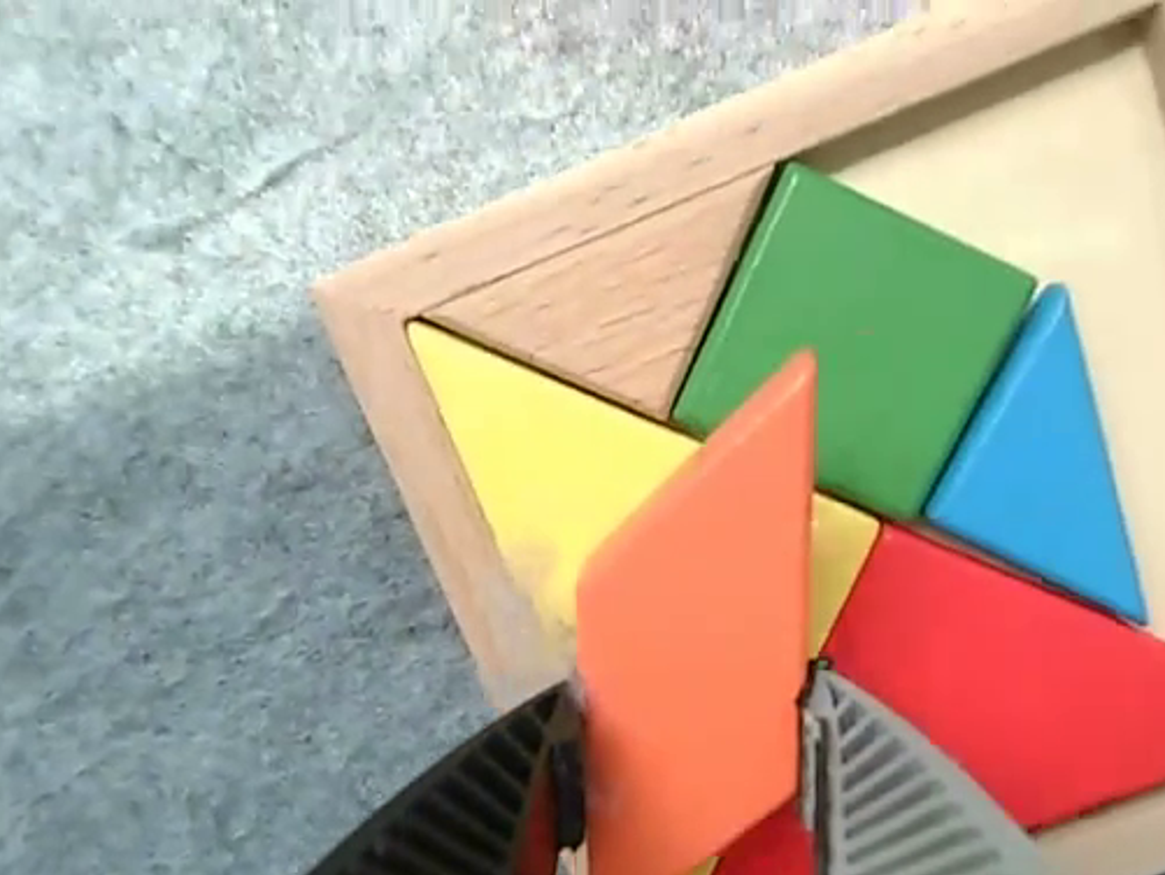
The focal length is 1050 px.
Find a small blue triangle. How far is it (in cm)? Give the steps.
Location: (1024, 489)
Opposite edges: (933, 494), (1105, 453)
Apparent size = sqrt((1105 - 933)**2 + (494 - 453)**2) = 177 px
Actual size ~ 2.3 cm
Distance = focal length * actual size / apparent size = 1050 * 2.3 / 177 = 13.6 cm
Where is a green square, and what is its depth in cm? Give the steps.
Location: (905, 312)
Opposite edges: (729, 291), (973, 406)
Apparent size = sqrt((973 - 729)**2 + (406 - 291)**2) = 270 px
Actual size ~ 3.5 cm
Distance = focal length * actual size / apparent size = 1050 * 3.5 / 270 = 13.6 cm
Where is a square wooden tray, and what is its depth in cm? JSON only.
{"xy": [1096, 140], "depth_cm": 13.7}
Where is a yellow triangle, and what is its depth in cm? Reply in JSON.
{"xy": [559, 464], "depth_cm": 14.0}
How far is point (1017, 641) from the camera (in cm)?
14.3
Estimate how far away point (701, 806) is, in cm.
12.7
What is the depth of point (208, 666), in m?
0.158
